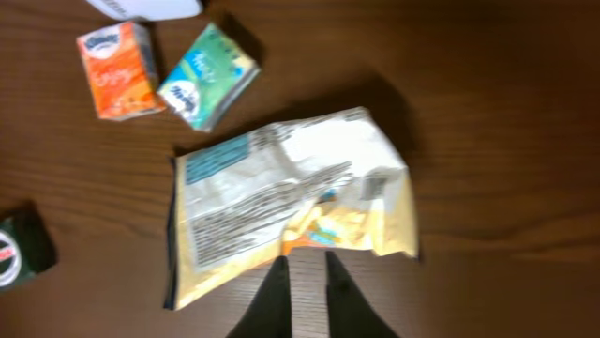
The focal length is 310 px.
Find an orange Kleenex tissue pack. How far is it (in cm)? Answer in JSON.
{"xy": [115, 50], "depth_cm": 25.5}
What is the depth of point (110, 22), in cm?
28.3
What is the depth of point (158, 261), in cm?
30.0
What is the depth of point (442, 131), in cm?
25.2
